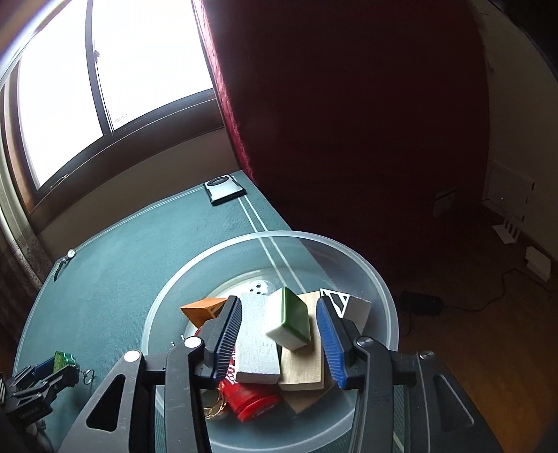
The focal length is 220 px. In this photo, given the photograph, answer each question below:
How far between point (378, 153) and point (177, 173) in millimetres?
669

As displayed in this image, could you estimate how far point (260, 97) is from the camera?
40.6 cm

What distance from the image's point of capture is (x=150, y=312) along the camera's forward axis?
0.614 ft

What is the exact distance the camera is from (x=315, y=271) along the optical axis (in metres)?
0.240

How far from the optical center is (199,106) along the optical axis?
1.873 ft

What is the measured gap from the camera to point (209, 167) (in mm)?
683

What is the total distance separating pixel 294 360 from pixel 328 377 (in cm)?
2.9

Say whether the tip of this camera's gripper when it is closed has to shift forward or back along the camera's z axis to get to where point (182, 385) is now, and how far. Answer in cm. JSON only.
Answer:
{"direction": "back", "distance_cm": 7.8}

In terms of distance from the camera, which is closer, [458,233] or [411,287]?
[411,287]

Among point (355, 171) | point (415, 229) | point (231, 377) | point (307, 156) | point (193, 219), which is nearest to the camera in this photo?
point (231, 377)

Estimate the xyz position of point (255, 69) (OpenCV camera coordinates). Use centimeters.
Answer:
(-5.7, -39.8, 36.5)

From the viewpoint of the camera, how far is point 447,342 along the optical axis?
66.5cm

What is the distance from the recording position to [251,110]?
0.420 metres

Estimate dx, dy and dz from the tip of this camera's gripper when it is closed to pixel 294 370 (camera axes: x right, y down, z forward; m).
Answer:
(0.008, 0.050, 0.002)

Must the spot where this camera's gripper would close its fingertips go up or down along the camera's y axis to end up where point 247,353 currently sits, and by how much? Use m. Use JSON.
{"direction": "down", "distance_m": 0.040}

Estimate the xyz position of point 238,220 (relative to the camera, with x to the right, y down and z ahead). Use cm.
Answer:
(-7.2, -4.4, 36.2)

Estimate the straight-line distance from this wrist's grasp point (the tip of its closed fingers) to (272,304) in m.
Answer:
0.016

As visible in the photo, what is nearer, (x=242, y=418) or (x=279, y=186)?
(x=242, y=418)

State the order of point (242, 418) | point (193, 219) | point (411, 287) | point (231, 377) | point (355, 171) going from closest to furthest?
1. point (242, 418)
2. point (231, 377)
3. point (193, 219)
4. point (355, 171)
5. point (411, 287)

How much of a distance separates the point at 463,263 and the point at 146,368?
143.8 cm

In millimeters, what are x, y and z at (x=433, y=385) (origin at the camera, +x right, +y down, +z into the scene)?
(53, 48, 48)

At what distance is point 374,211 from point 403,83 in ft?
1.600

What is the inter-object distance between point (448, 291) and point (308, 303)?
1.086 metres

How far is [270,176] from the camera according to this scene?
1.694 ft

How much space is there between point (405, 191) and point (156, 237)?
817 millimetres

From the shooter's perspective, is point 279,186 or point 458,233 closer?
point 279,186

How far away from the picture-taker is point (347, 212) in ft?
2.140
